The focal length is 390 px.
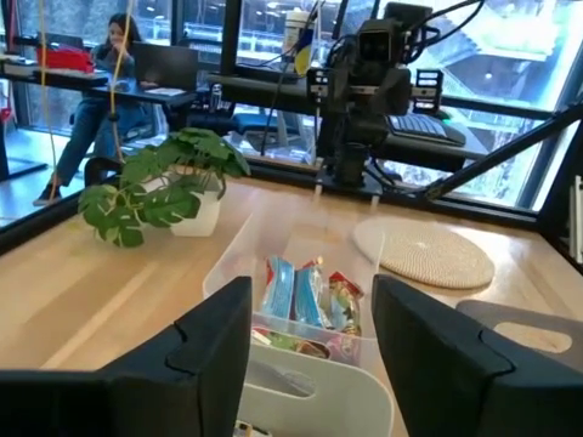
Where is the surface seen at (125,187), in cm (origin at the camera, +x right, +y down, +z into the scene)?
(-19.8, -3.7, 45.6)

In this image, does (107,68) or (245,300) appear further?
(107,68)

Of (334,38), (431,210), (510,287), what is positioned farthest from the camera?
(334,38)

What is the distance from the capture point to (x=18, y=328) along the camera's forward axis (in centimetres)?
31.5

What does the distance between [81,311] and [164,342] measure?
33.6 centimetres

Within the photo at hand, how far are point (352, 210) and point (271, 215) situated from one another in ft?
0.532

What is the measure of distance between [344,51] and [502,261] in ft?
1.273

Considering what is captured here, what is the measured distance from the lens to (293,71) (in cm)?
134.0

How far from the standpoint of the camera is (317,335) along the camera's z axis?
25.6cm

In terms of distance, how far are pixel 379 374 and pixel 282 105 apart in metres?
0.846

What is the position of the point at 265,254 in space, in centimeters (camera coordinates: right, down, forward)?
(-3.4, 4.6, 50.5)

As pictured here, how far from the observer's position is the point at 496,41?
10.155ft

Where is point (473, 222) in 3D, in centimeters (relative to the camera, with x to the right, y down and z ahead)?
(33.2, 0.8, 74.3)

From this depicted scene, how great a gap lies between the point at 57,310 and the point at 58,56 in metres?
2.166

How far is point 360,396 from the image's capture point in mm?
225

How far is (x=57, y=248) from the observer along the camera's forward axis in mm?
434

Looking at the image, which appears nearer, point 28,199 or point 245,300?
point 245,300

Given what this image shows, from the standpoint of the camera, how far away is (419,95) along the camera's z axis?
1.725 ft

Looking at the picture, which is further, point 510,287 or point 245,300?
point 510,287

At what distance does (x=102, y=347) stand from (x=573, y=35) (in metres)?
3.763

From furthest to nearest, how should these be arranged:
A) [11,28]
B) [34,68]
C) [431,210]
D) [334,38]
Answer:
[11,28] → [34,68] → [334,38] → [431,210]

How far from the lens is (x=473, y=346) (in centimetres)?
6.7

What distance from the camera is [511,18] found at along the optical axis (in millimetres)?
3023
